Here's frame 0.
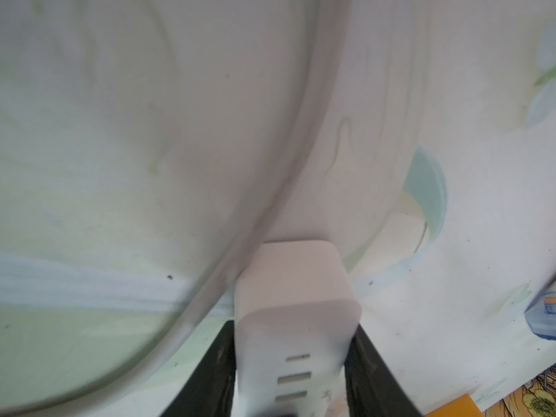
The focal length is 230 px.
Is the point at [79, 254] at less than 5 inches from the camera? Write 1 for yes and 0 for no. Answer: 1
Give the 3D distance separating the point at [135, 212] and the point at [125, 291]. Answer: My estimate is 1.2 inches.
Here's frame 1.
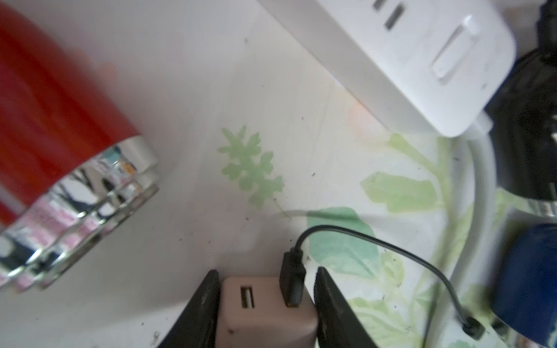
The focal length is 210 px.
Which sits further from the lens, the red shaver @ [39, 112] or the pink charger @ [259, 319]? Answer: The pink charger lies farther out.
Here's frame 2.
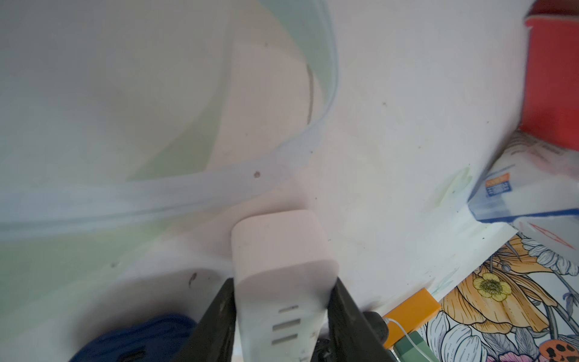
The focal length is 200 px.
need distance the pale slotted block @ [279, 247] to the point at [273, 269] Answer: Close to 0.3 inches.
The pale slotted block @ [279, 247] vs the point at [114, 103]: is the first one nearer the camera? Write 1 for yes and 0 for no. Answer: 0
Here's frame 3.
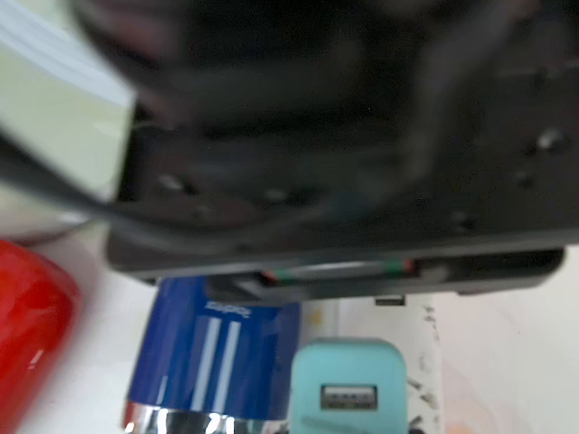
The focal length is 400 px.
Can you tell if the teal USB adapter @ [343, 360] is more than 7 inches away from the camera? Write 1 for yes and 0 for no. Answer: 0
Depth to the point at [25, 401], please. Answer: Maybe 5.6 inches.
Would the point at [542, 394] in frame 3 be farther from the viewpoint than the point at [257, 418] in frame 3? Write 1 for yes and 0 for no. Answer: 1
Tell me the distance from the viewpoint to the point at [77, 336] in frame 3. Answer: 6.5 inches.
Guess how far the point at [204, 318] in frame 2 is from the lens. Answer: The depth is 2.8 inches.
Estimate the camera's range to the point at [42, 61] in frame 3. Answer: Its depth is about 7.4 inches.
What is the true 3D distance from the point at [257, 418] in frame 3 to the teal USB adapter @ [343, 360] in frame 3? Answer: I get 2.9 inches.
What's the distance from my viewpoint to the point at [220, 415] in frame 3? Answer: Roughly 5.3 inches.
